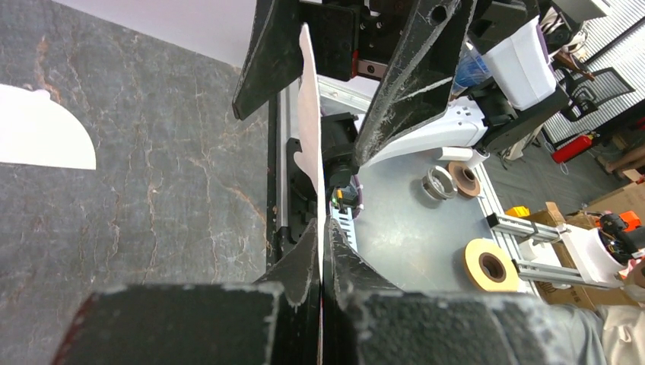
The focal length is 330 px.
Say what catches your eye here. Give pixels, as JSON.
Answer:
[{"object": "filter", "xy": [308, 122]}]

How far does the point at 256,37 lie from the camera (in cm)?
20.0

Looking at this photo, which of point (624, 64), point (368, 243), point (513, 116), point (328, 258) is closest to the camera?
point (328, 258)

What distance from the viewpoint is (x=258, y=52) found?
0.200 metres

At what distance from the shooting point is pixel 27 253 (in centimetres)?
32.2

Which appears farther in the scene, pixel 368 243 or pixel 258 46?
pixel 368 243

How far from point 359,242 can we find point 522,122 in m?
0.303

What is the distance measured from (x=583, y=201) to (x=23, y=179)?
13.703 feet

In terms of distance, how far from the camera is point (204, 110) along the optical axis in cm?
53.0

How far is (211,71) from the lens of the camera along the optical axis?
585 mm

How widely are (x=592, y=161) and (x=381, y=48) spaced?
510.8 cm

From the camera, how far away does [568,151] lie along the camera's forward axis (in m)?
3.510

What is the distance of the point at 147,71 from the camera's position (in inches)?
20.30

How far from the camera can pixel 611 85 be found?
3.057m

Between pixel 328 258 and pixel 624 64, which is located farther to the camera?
pixel 624 64

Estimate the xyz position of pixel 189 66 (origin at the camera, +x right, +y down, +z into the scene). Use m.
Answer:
(-0.240, -0.202, 0.566)

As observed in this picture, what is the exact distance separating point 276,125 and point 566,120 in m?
4.060

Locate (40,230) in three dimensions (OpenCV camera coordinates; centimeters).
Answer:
(-29.8, 5.0, 33.8)
